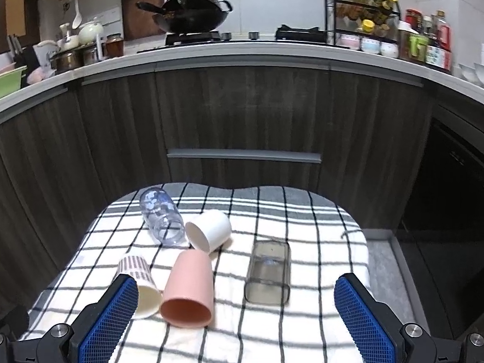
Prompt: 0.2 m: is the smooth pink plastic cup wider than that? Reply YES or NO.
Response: NO.

